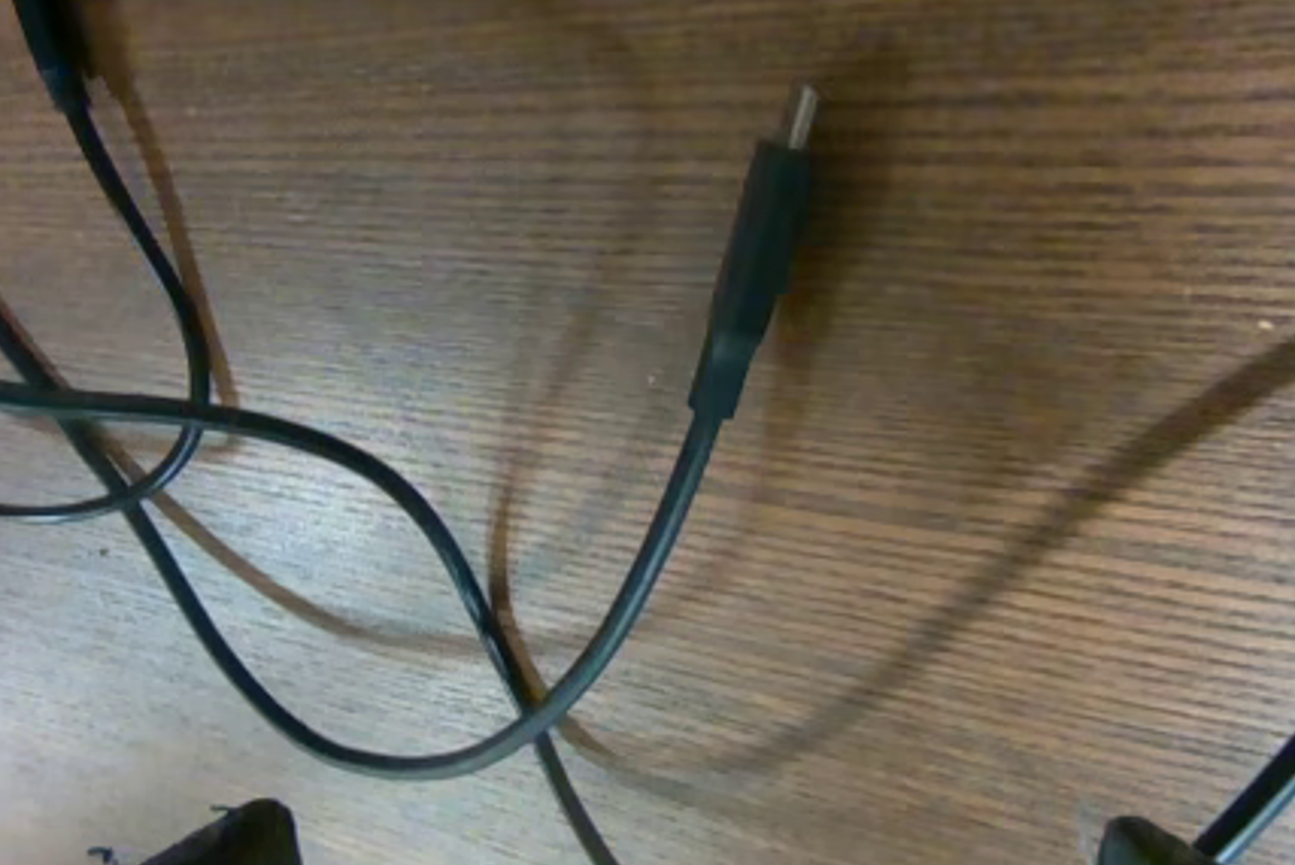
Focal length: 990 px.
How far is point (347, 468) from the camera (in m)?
0.18
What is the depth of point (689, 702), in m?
0.16
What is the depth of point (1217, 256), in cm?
10.8
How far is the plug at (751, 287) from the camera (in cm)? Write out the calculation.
Physical size ~ 4.2 cm
Edge pixels: (716, 416), (807, 86)
Apparent size = sqrt((807 - 716)**2 + (416 - 86)**2) = 342 px
Depth = focal length * physical size / apparent size = 990 * 4.2 / 342 = 12.2 cm
